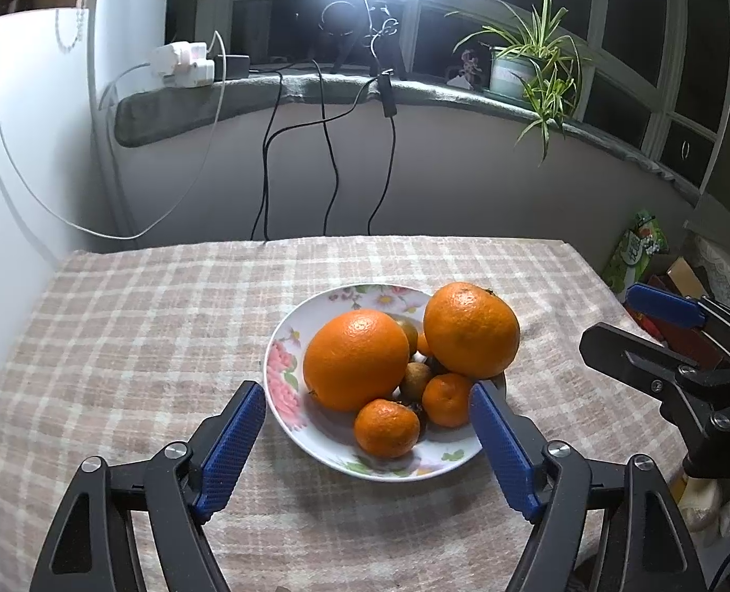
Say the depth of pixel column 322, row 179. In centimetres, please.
49
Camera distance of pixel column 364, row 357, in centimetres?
19
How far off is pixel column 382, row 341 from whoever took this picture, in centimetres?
20
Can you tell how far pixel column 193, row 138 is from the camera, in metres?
0.41
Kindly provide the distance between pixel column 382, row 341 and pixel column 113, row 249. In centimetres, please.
56
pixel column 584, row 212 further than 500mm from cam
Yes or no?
Yes.
